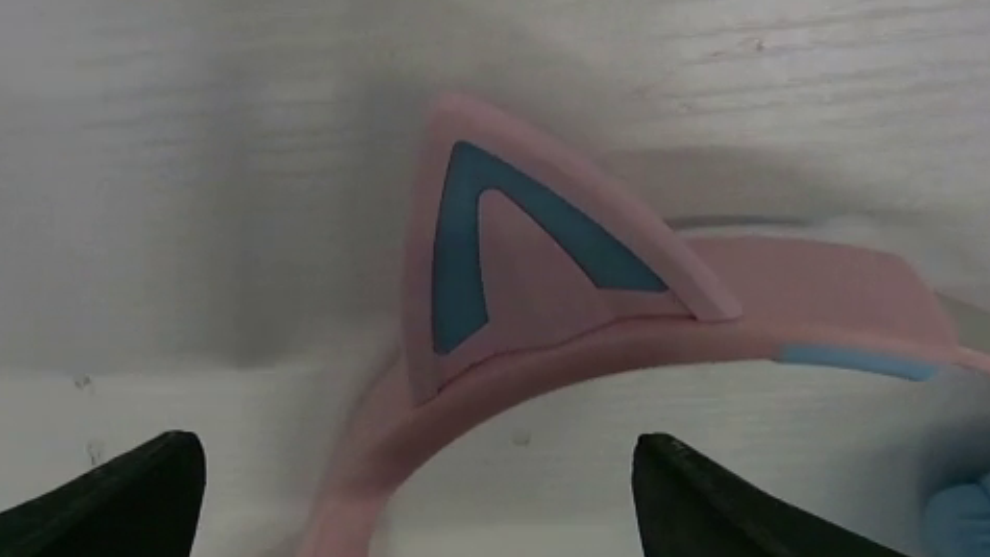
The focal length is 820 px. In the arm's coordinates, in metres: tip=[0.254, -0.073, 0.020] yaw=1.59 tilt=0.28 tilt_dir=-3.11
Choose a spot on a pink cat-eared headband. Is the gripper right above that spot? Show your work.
Pink cat-eared headband: at (609, 318)
Where the gripper would land: (415, 448)
Gap right in the image ≈ 0.032 m
Gap up in the image ≈ 0.031 m
Image right, in the arm's axes = (cos(yaw), sin(yaw)) = (cos(1.59), sin(1.59)) = (-0.019, 1.000)
Image up, in the arm's axes = (-sin(yaw), cos(yaw)) = (-1.000, -0.019)
Move = gap right × image right + gap up × image up = 0.032 × (-0.019, 1.000) + 0.031 × (-1.000, -0.019) = (-0.032, 0.031) m
Goal = tip + move = (0.254, -0.073) + (-0.032, 0.031) = (0.222, -0.042) m
Length of the move = √((-0.032)² + 0.031²) = 0.045 m
Lined up (within 0.02 m)? 0.045 ≥ 0.02, so no
